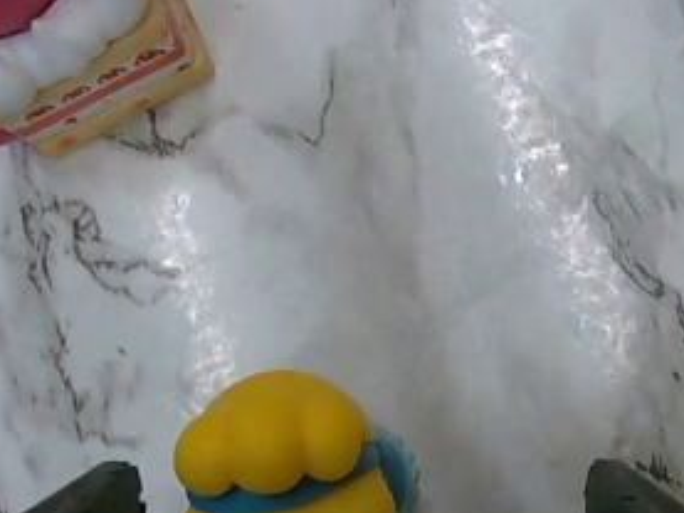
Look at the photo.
For pixel 260,235 and pixel 62,501, how much farther from the camera is the first? A rough figure will do. Answer in a sentence.
Answer:
Relative to the camera, pixel 260,235 is deeper than pixel 62,501 by 6 cm.
Let me check the distance from pixel 260,235 to pixel 132,117. A rough figure will do. Tell me briefly.
Answer:
Going straight from pixel 260,235 to pixel 132,117 covers 3 cm.
Determine the distance from pixel 62,501 to pixel 512,55. A rough figure will do. Tell me briefly.
Answer:
Pixel 62,501 and pixel 512,55 are 11 cm apart.
Give me the depth of pixel 154,151. A rough figure will do. Tell me briefly.
Answer:
The depth of pixel 154,151 is 19 cm.
Please estimate how far pixel 416,43 lies from pixel 154,151. A rough figure will do. Tell me briefly.
Answer:
distance from pixel 416,43 to pixel 154,151 is roughly 5 cm
What depth would a depth sensor at the camera report for pixel 512,55? A rough figure will do. Tell me briefly.
Answer:
The camera sees pixel 512,55 at a depth of 17 cm.
is pixel 416,43 closer than 30 cm to the camera
Answer yes or no.
Answer:
yes
Give me the range from the camera to pixel 556,302. A rough figure will do. Tell me briefly.
Answer:
By my estimate, pixel 556,302 is 16 cm from the camera.
